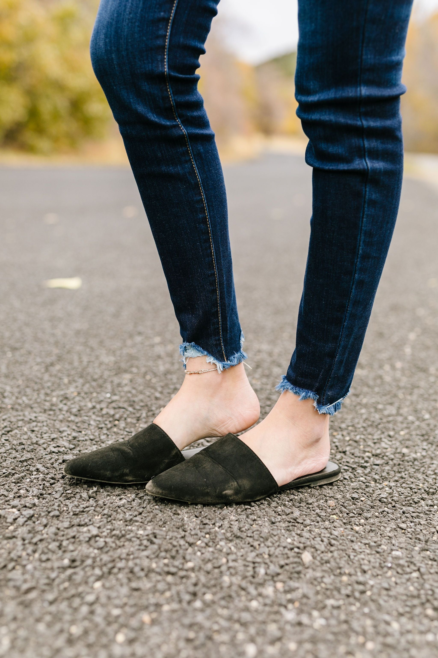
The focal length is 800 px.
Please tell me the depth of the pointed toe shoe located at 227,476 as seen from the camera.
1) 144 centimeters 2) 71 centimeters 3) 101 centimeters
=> 3) 101 centimeters
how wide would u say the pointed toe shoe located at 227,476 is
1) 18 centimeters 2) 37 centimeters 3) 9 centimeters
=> 3) 9 centimeters
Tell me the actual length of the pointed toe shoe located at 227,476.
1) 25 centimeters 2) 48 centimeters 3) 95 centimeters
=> 1) 25 centimeters
